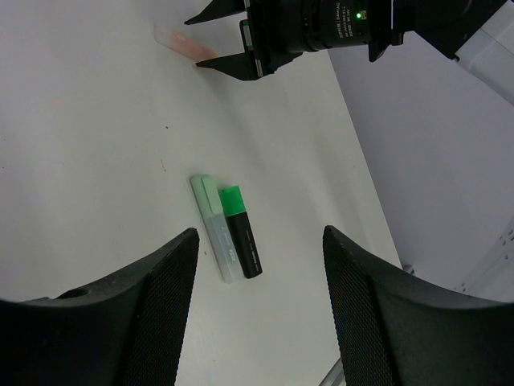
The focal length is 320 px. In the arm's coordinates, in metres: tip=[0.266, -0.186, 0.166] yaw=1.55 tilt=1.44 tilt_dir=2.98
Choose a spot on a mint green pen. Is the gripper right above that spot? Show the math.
Mint green pen: at (215, 229)
Where the gripper would land: (111, 285)
Offset right in the image ≈ 0.090 m
Offset up in the image ≈ 0.070 m
Image right, in the arm's axes = (cos(yaw), sin(yaw)) = (cos(1.55), sin(1.55)) = (0.021, 1.000)
Image up, in the arm's axes = (-sin(yaw), cos(yaw)) = (-1.000, 0.021)
Move = offset right × image right + offset up × image up = 0.090 × (0.021, 1.000) + 0.070 × (-1.000, 0.021) = (-0.068, 0.091) m
New position = tip + move = (0.266, -0.186) + (-0.068, 0.091) = (0.198, -0.095) m
Distance to move = √((-0.068)² + 0.091²) = 0.114 m
Lined up (within 0.02 m)? 0.114 ≥ 0.02, so no
